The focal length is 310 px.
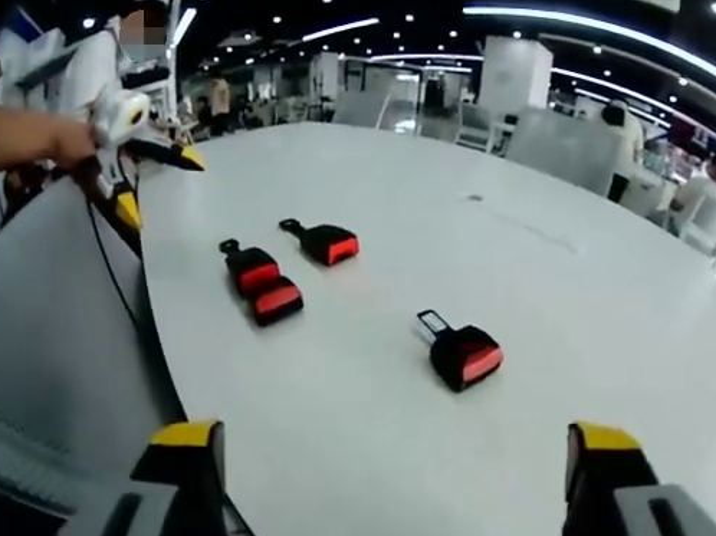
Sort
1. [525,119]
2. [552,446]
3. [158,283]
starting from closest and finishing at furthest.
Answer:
1. [552,446]
2. [158,283]
3. [525,119]

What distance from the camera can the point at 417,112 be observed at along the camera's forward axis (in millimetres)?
5086

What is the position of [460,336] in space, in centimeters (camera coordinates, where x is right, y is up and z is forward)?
(8.4, -5.6, 23.3)

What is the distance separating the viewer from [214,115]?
179.31 inches

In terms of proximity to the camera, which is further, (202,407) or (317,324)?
(317,324)

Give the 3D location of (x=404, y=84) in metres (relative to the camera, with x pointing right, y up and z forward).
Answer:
(0.831, 3.619, 5.119)

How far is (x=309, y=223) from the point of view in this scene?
0.476 meters

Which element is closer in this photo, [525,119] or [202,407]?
[202,407]

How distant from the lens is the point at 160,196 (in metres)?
0.672

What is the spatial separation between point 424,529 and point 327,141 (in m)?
1.215

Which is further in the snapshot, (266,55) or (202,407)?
(266,55)

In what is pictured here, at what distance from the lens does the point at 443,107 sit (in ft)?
16.142

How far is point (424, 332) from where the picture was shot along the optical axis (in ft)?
0.909

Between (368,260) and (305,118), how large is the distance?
5558mm

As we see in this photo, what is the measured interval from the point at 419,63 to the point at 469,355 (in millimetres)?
7013

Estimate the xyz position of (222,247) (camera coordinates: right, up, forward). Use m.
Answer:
(-0.195, 0.031, 0.406)

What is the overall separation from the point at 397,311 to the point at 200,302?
220 millimetres

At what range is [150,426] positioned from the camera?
184 mm

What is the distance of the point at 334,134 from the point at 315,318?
1214 mm

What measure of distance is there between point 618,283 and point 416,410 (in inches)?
15.98

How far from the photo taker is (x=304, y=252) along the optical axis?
40.1cm

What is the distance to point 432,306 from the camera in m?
0.310

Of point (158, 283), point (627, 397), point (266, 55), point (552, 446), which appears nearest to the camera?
point (552, 446)
